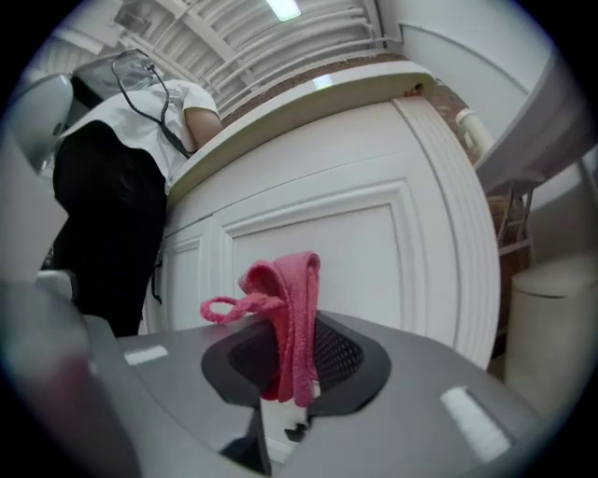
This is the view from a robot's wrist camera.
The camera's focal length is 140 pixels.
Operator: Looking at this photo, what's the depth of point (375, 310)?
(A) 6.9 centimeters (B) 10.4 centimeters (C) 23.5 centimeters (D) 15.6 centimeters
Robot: B
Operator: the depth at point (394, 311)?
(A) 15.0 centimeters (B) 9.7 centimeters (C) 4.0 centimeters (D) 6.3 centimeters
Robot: B
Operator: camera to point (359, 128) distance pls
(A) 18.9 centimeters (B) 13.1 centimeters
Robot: B
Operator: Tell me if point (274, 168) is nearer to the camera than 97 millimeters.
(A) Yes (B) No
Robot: B
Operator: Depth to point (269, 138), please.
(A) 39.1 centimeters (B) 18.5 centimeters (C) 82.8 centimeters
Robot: B
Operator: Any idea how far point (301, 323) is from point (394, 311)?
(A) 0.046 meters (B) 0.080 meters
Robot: B
